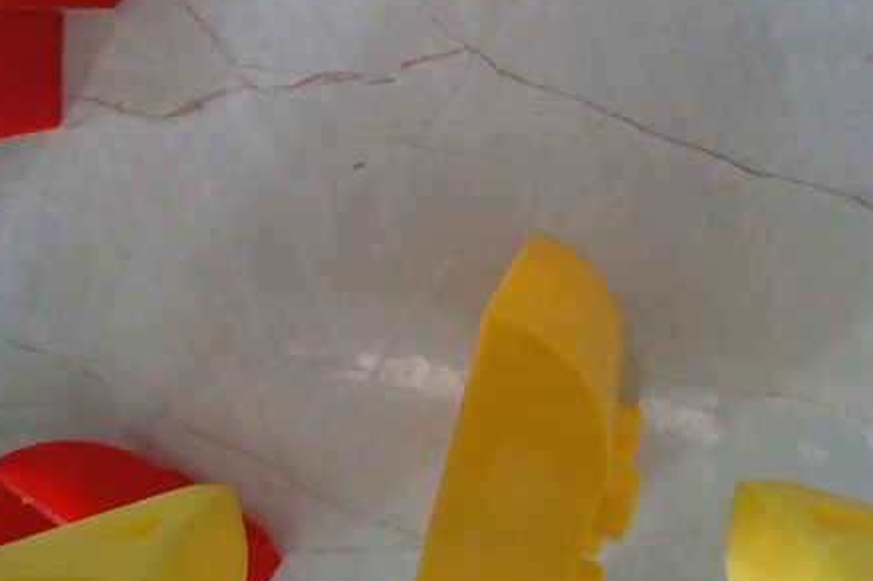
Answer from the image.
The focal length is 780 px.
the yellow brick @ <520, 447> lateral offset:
4 mm right
